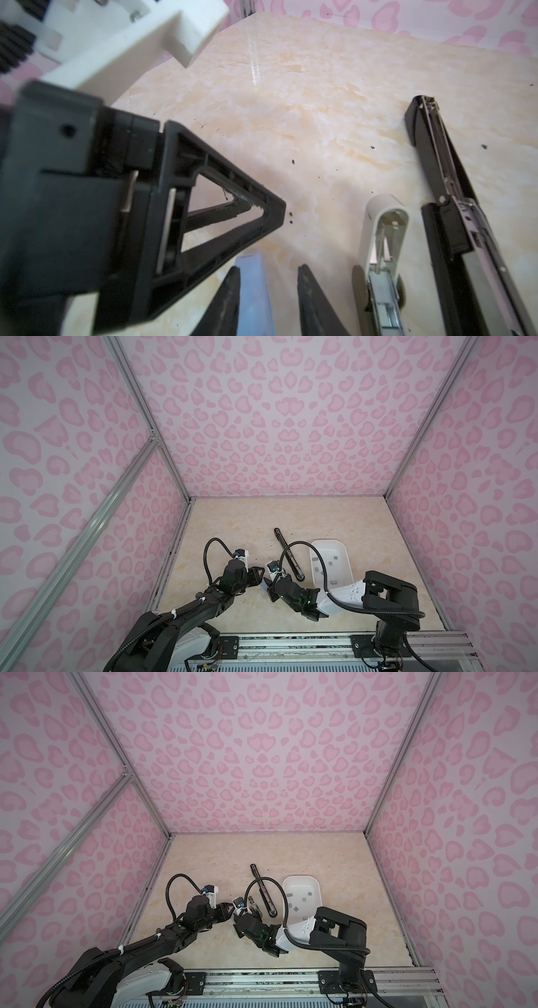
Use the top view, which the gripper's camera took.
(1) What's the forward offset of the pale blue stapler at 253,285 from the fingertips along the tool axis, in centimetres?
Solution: Roughly 2.1 cm.
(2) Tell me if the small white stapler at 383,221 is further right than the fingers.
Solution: Yes
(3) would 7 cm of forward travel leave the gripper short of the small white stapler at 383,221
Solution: No
